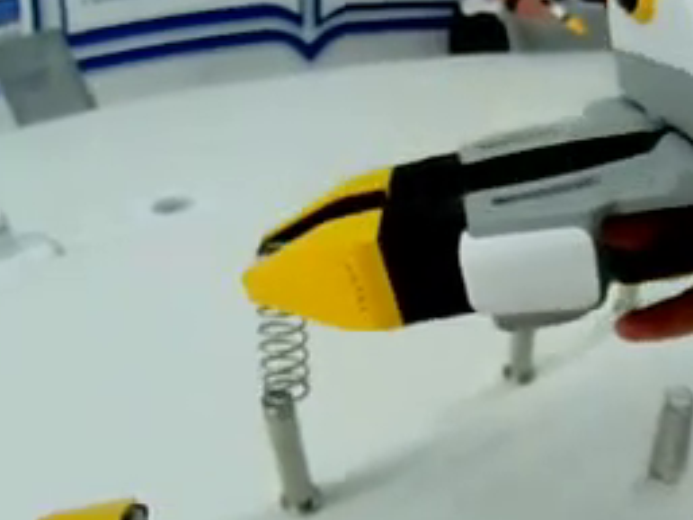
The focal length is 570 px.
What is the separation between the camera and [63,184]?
1.971ft

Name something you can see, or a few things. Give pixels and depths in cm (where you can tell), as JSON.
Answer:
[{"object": "spring", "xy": [281, 351]}, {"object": "standing metal pin", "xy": [292, 456], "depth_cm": 19.7}]

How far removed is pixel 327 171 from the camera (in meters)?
0.574

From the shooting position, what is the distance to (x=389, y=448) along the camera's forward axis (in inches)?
9.51

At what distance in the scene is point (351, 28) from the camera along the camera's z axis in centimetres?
235.3

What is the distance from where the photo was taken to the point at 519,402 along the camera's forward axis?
0.848 ft

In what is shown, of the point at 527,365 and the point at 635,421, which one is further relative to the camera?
the point at 527,365

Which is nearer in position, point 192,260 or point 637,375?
point 637,375

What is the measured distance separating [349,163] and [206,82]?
5.880ft

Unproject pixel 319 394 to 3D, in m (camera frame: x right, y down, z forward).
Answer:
(-0.014, 0.066, 0.278)

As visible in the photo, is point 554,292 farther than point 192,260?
No

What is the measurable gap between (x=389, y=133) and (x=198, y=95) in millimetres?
459

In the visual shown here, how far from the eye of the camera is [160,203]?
0.521 meters

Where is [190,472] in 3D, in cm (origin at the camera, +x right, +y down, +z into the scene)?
(-7.2, 9.3, 23.5)

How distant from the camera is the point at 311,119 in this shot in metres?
0.769

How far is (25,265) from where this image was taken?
0.426m

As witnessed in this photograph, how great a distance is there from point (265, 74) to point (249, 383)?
7.136 ft

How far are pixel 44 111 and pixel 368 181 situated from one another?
1.403 m
